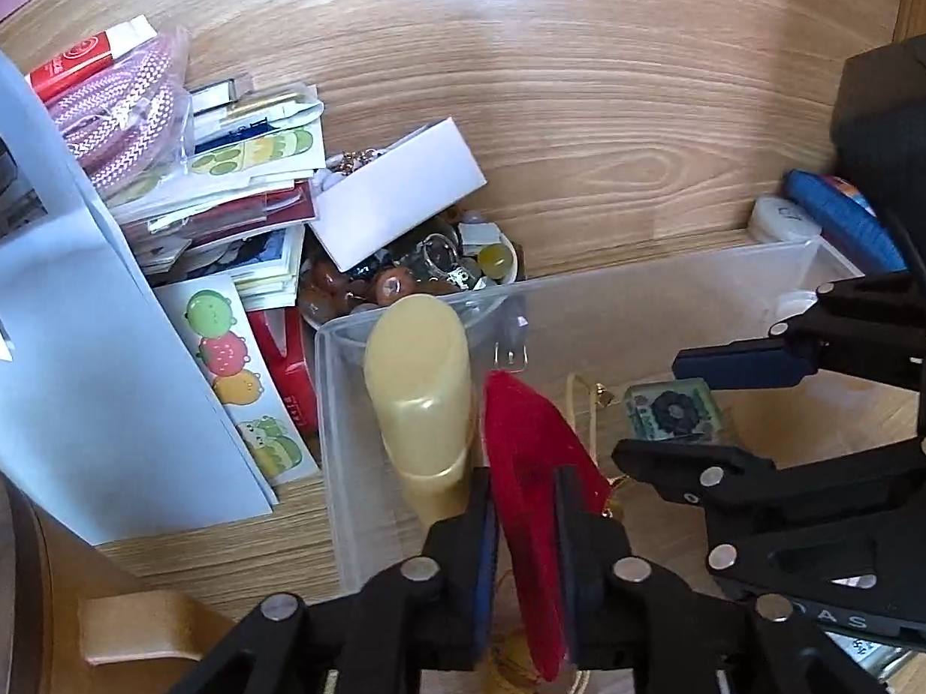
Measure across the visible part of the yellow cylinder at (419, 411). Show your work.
True size ≈ 2.4 cm
Opposite edges: (376, 419), (476, 402)
Size in pixels = sqrt((476 - 376)^2 + (419 - 402)^2) = 101 px
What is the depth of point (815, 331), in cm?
13.6
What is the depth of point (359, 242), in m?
0.18
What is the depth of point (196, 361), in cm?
13.0
